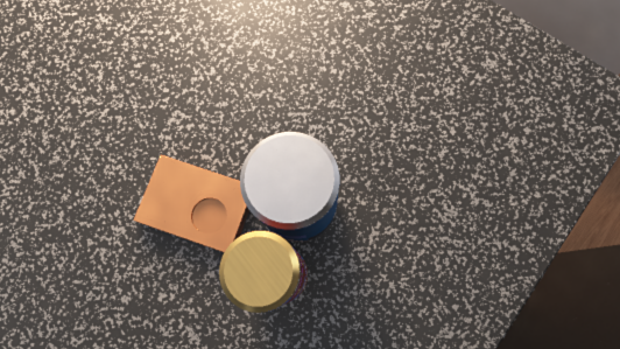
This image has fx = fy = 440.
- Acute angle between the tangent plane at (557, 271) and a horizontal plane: 90°
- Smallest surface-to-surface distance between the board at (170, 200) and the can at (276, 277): 23 mm
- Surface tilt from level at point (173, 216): 0°
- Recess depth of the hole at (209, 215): 4 mm
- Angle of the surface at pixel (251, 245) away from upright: 90°
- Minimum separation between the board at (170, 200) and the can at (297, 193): 7 mm
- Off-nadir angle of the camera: 14°
